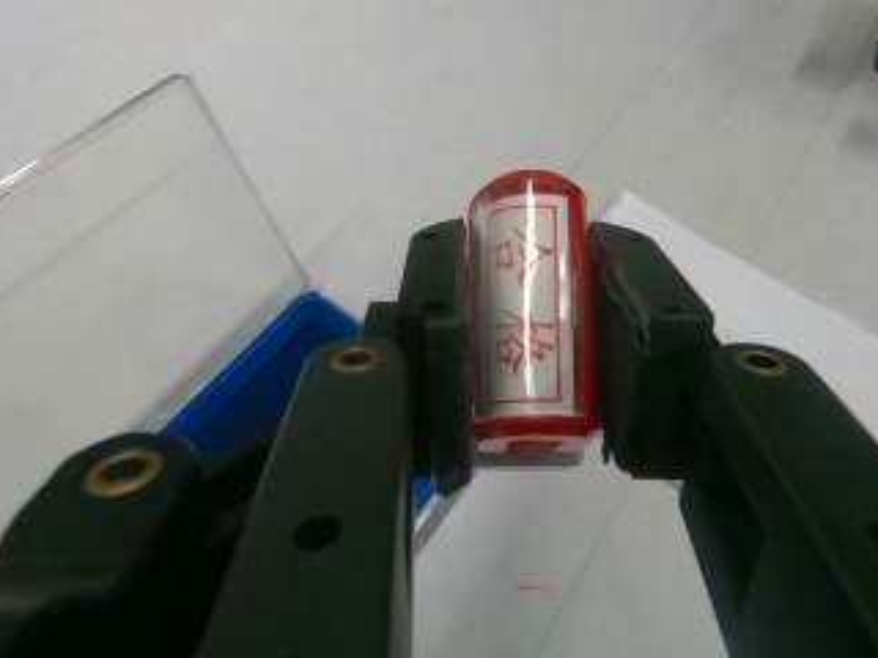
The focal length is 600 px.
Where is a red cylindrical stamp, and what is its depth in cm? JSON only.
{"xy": [530, 308], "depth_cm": 10.0}
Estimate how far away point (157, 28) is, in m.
0.30
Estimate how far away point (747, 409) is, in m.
0.07
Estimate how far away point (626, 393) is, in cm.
8.8
